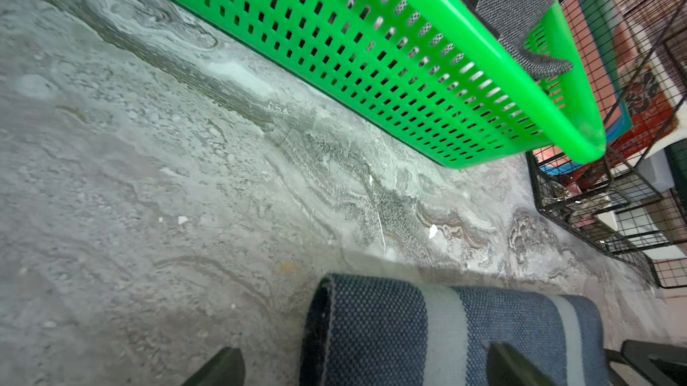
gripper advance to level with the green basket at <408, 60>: 9 cm.
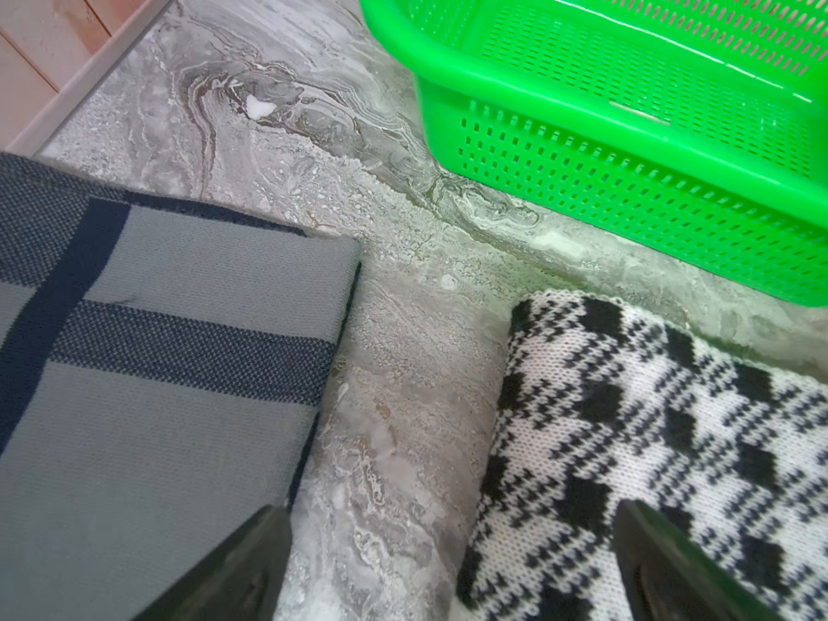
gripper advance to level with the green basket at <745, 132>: 25 cm.
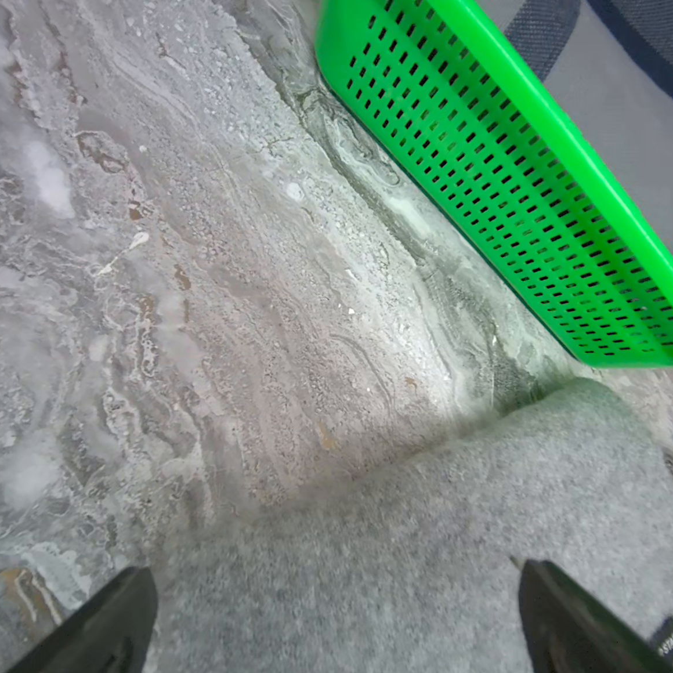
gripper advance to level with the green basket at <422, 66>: 17 cm.
